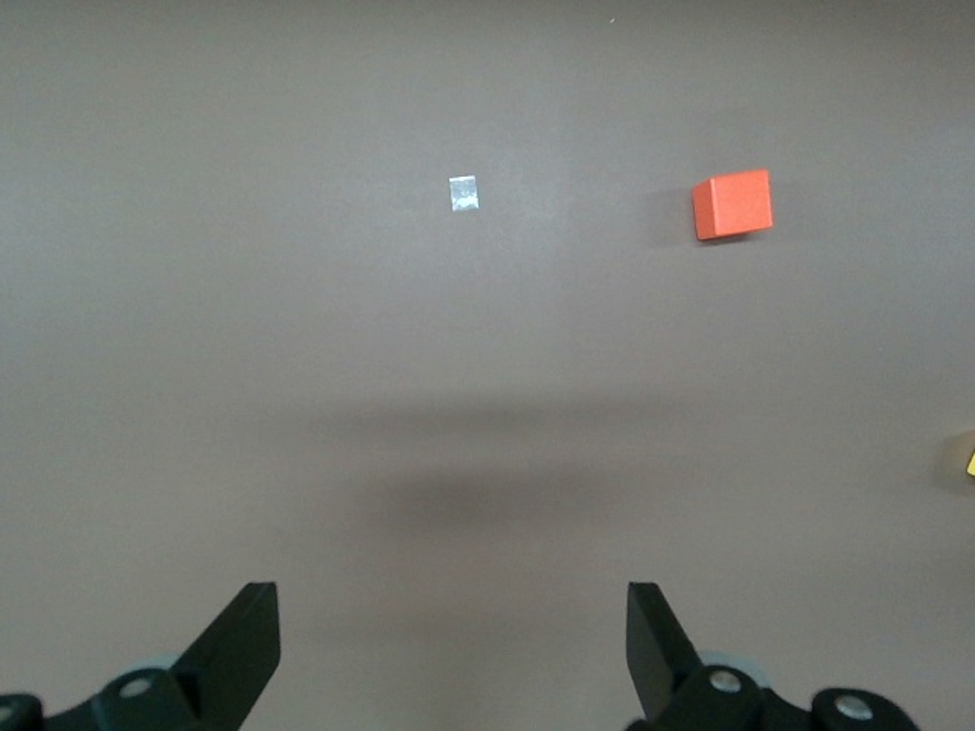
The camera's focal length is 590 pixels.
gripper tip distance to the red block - 450 mm
